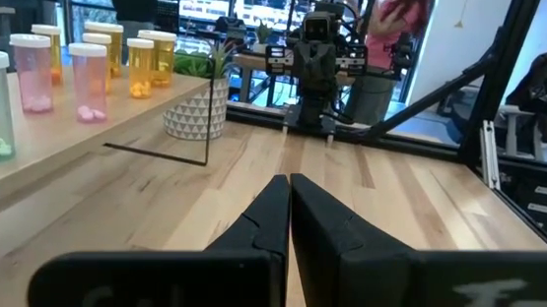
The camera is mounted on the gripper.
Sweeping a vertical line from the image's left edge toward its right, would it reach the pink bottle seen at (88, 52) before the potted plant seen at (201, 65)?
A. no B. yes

B

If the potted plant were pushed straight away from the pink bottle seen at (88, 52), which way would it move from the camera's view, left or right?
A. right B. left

A

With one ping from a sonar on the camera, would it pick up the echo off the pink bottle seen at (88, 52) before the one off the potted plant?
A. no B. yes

B

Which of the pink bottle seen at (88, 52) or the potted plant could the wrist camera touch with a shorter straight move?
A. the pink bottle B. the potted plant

A

